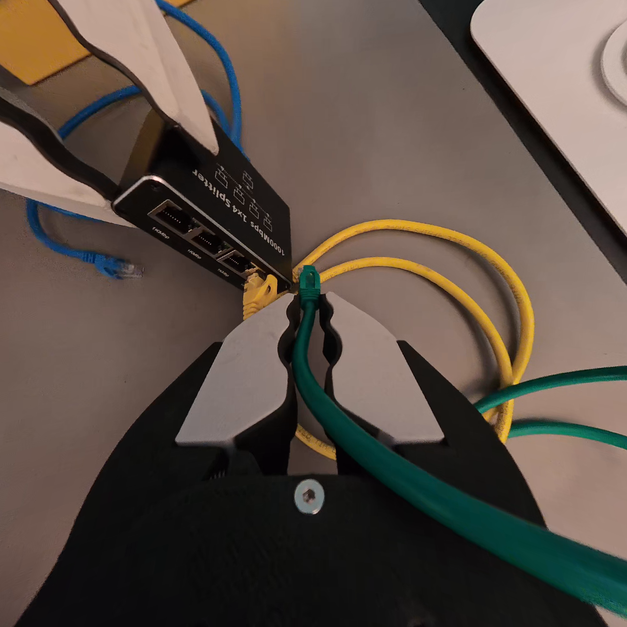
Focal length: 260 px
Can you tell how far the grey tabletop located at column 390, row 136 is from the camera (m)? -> About 0.188 m.
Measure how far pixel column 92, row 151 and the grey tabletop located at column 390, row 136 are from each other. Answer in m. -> About 0.248 m.
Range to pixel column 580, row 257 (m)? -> About 0.155 m.
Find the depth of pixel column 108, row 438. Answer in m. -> About 0.177 m.
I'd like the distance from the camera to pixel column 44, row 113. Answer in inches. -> About 9.6 in.
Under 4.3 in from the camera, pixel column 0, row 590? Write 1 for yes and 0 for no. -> 0
